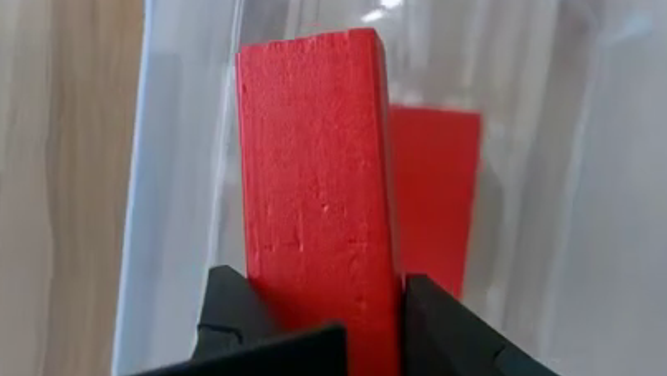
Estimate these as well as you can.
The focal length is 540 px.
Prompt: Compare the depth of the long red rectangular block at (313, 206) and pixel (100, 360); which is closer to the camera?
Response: The long red rectangular block at (313, 206)

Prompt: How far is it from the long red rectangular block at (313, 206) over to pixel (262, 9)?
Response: About 10.5 centimeters

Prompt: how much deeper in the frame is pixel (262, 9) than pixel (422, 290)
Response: About 8.6 centimeters

